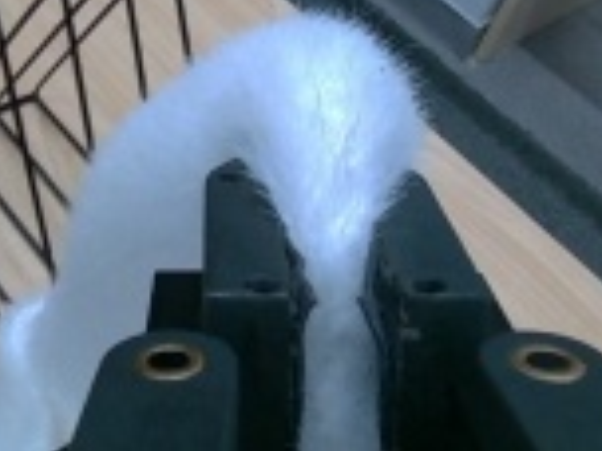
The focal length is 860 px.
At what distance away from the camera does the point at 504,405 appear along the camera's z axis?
6.7 centimetres

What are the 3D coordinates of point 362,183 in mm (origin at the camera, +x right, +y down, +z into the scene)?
(7, -5, 105)

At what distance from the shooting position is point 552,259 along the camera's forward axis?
22.78 inches

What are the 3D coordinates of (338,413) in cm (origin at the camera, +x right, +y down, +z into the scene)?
(0.4, 1.9, 8.9)

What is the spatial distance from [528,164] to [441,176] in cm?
103.8

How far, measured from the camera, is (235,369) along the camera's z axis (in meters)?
0.07

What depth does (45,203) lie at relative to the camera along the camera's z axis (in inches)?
19.20

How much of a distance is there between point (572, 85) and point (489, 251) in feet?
4.24

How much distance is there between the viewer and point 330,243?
9.7 centimetres

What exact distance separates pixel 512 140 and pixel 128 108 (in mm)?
1171

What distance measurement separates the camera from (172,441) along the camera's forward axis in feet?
0.20

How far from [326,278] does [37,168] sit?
0.44 m

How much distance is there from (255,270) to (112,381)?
0.86 inches

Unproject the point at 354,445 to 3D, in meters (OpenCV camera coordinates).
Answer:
(0.005, 0.022, 0.088)

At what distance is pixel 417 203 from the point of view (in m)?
0.10

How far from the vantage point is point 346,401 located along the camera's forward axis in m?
0.09

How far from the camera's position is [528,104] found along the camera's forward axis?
1.67 meters
